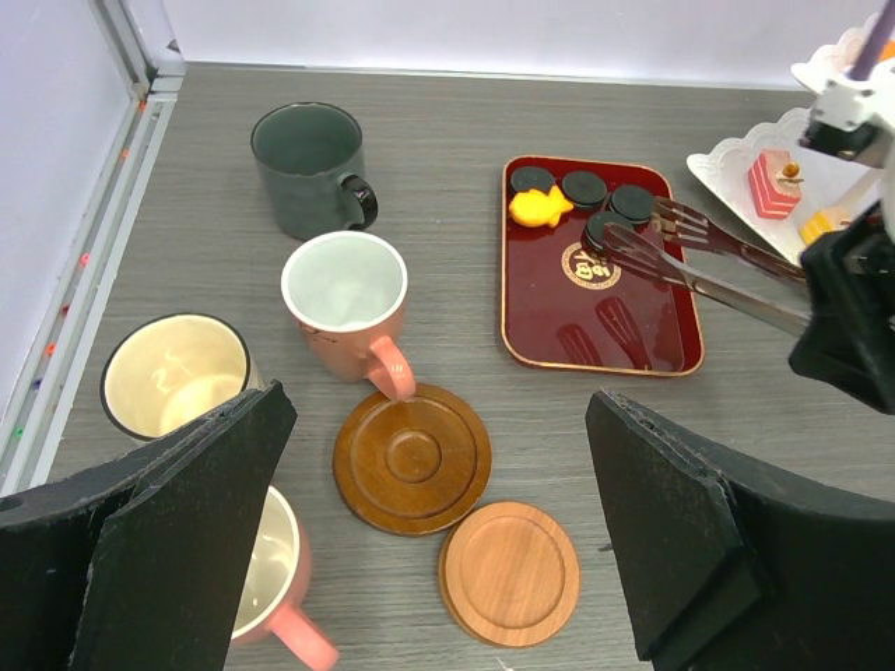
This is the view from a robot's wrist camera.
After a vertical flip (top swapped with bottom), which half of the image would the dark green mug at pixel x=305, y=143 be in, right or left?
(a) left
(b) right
(a) left

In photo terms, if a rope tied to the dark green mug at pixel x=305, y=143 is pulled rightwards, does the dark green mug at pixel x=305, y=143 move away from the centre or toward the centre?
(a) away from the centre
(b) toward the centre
(b) toward the centre

